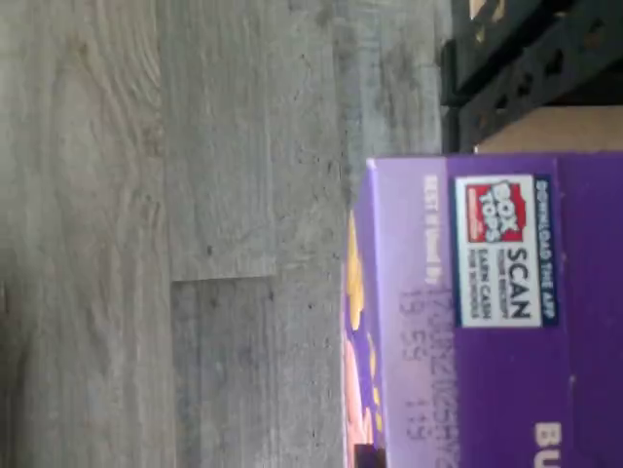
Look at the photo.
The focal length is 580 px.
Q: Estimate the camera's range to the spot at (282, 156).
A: roughly 18.9 in
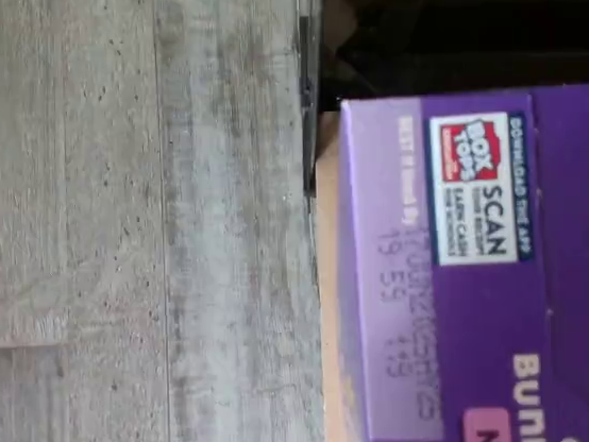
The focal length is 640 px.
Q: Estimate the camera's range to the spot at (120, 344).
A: roughly 14.8 in
